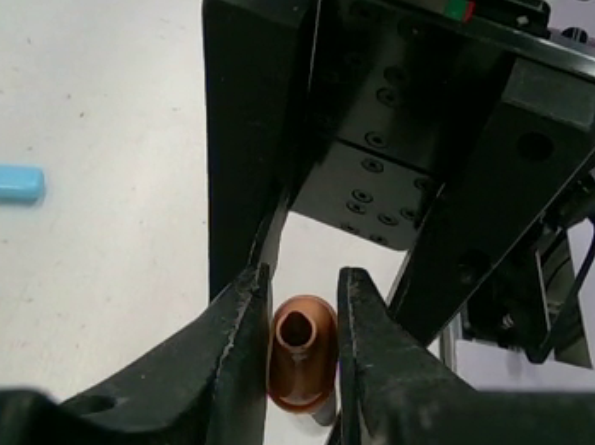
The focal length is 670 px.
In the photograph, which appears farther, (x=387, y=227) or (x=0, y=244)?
(x=0, y=244)

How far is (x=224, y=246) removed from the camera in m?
0.17

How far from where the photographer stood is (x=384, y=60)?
0.14 m

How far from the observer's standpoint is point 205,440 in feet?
0.28

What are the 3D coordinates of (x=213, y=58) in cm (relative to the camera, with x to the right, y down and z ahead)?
(-1.7, -3.4, 13.9)

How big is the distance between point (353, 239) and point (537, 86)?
0.41 m

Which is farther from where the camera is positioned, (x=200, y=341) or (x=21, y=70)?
(x=21, y=70)

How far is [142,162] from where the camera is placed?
20.64 inches

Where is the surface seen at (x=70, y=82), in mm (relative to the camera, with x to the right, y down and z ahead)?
(-185, -115, 553)

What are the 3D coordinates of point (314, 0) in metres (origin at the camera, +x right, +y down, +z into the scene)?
(0.004, -0.045, 0.134)

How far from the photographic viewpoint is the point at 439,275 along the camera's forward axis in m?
0.15

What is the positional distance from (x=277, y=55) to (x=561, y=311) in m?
0.47

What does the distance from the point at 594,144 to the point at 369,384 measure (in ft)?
0.23

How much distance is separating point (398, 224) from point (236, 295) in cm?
8.5

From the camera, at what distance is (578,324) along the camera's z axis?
546 millimetres

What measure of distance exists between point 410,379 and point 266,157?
0.08 m

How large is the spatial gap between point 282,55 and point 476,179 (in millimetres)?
48

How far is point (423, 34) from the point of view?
0.13 metres

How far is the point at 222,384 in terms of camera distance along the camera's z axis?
0.10 m

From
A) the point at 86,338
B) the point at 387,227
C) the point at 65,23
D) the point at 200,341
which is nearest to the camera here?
the point at 200,341

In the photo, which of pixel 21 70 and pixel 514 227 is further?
pixel 21 70

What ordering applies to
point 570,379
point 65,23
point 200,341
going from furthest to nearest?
1. point 65,23
2. point 570,379
3. point 200,341

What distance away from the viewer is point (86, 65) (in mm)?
568
